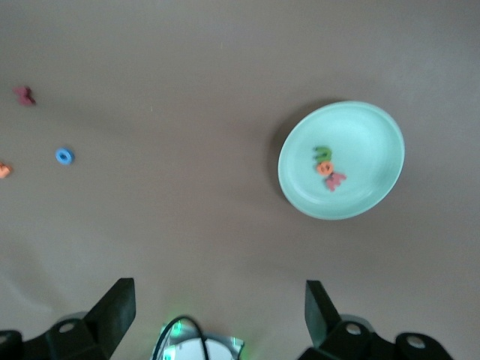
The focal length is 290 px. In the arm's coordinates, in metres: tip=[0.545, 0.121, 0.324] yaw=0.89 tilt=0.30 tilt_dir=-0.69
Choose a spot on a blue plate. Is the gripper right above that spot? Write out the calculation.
Blue plate: at (364, 138)
Where the gripper would land: (233, 135)
Gap right in the image ≈ 0.208 m
Gap up in the image ≈ -0.005 m
Image right, in the arm's axes = (cos(yaw), sin(yaw)) = (cos(0.89), sin(0.89)) = (0.629, 0.777)
Image up, in the arm's axes = (-sin(yaw), cos(yaw)) = (-0.777, 0.629)
Move = gap right × image right + gap up × image up = 0.208 × (0.629, 0.777) + (-0.005) × (-0.777, 0.629) = (0.135, 0.158) m
Target = tip + move = (0.545, 0.121) + (0.135, 0.158) = (0.680, 0.279) m
Distance to move = √(0.135² + 0.158²) = 0.208 m
Lined up (within 0.02 m)? 0.208 ≥ 0.02, so no
